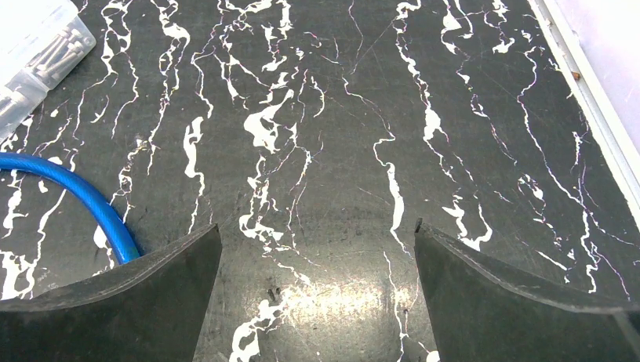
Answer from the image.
### I'd like the distance from the camera to pixel 506,196.
A. 4.3 inches B. 8.7 inches C. 6.1 inches
B

### I want to know how far pixel 492,270 is from the camera.
A. 1.6 inches B. 3.6 inches C. 2.4 inches
B

### Quick one: depth of pixel 341,146?
A. 19.3 inches B. 9.7 inches
B

### Which one is deeper in the image, pixel 167,133 or pixel 403,213?
A. pixel 403,213 B. pixel 167,133
B

### Please report the distance between the lens and pixel 227,226.
A. 14.1 inches B. 8.8 inches C. 5.4 inches
B

### Camera distance of pixel 349,355?
A. 7.3 inches B. 4.2 inches
A

### How far does pixel 167,133 sit from pixel 492,270?
A. 16.7 inches B. 9.5 inches C. 5.4 inches D. 29.2 inches
B

